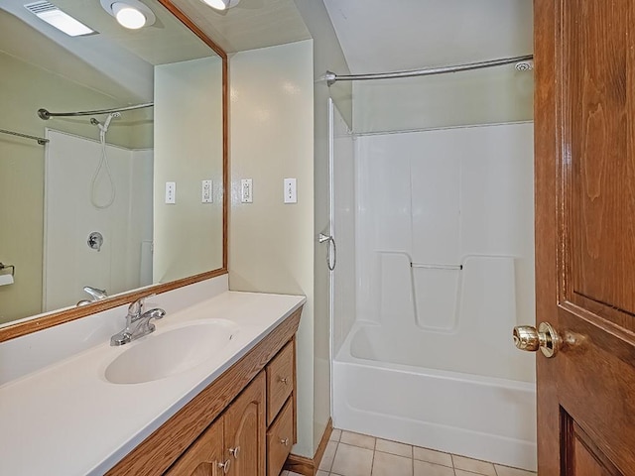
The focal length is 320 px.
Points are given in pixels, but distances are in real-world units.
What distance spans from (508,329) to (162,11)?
8.89 ft

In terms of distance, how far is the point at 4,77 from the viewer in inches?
31.8

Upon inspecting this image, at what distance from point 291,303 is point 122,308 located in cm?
63

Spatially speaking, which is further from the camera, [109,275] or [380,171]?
[380,171]

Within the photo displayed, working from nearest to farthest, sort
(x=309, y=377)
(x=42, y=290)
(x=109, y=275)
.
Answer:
(x=42, y=290) → (x=109, y=275) → (x=309, y=377)

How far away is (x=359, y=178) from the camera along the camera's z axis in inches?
105

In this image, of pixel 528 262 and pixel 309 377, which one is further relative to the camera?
pixel 528 262

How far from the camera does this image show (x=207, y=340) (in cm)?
116

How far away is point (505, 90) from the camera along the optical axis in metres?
2.31

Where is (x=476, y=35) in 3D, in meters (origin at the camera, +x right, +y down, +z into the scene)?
(0.92, -1.18, 1.86)

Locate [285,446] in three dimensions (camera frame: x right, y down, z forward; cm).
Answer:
(-13, 87, 134)

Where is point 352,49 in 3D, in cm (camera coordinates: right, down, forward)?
(22, -119, 203)

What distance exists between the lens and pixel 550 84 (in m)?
0.65

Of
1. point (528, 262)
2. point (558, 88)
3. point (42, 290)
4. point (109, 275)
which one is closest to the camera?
point (558, 88)

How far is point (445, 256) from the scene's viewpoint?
2.49 metres

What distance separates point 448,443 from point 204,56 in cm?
228

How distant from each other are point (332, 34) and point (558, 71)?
59.2 inches

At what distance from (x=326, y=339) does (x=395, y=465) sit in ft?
2.20

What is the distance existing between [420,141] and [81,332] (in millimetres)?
2408

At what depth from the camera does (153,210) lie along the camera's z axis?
4.36ft

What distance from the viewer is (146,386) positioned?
27.9 inches

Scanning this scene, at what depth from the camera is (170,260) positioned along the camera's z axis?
1.37 m
